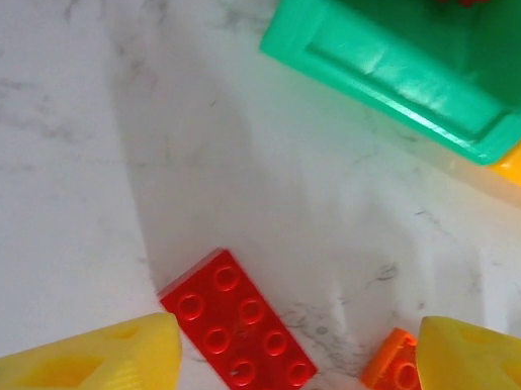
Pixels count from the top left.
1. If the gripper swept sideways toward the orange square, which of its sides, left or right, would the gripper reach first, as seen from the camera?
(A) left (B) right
A
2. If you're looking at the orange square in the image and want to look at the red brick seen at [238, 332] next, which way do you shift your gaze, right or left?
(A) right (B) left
B
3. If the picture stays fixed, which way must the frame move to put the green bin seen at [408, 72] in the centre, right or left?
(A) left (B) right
B
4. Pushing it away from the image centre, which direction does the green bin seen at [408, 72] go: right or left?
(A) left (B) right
B
